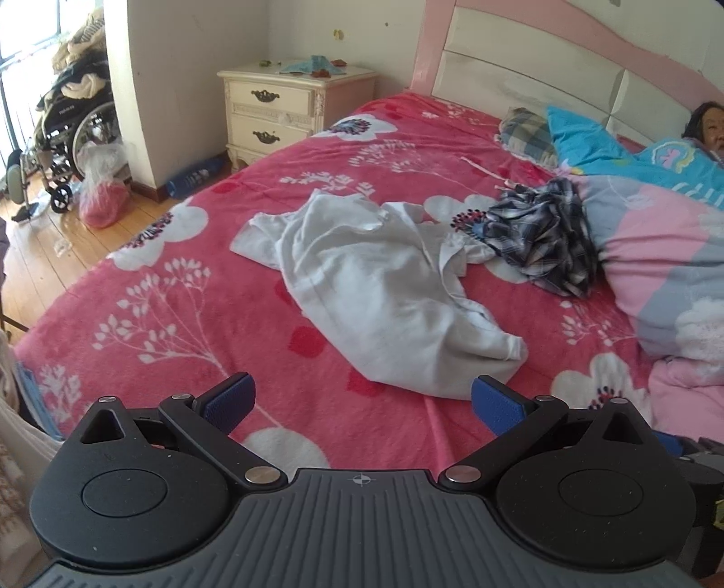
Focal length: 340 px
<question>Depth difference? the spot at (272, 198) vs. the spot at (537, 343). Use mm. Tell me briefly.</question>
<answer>It's 147 mm farther away.</answer>
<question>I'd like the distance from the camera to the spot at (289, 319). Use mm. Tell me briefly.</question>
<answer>Somewhere near 420 mm.</answer>
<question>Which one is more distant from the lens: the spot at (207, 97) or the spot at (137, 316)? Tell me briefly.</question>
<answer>The spot at (207, 97) is deeper.</answer>
